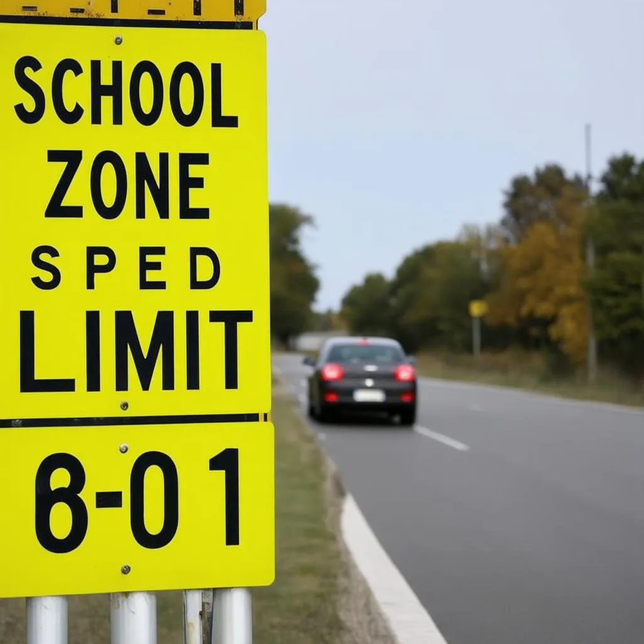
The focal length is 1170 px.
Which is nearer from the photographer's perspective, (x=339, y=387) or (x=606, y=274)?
(x=339, y=387)

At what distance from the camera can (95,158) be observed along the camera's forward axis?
7.83 feet

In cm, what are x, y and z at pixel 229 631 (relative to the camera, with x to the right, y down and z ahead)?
(-19, 63, 237)

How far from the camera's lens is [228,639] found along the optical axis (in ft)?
7.76

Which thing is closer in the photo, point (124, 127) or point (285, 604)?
point (124, 127)

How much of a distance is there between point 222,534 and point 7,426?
486 millimetres

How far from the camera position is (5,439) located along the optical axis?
7.67ft

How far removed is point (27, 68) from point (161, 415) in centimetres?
76

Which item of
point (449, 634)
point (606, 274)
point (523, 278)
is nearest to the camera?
point (449, 634)

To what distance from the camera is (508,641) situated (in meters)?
5.41

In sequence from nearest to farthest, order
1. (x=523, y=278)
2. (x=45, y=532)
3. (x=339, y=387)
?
(x=45, y=532)
(x=339, y=387)
(x=523, y=278)

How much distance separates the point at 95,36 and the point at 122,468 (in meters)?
0.89

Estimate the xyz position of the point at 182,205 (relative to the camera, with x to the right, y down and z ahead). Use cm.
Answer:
(-29, -24, 240)

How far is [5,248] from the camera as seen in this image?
2332 millimetres

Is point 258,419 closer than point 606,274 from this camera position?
Yes

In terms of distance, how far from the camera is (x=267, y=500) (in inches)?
95.4

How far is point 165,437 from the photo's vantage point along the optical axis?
237 cm

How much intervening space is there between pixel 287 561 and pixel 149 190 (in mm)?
4770

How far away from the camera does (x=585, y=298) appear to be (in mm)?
46812

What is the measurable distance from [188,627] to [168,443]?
1.29ft

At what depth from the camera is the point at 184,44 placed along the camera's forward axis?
2.43m

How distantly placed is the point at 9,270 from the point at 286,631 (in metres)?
3.23

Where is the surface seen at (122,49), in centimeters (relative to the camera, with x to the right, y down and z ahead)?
(-41, -56, 241)
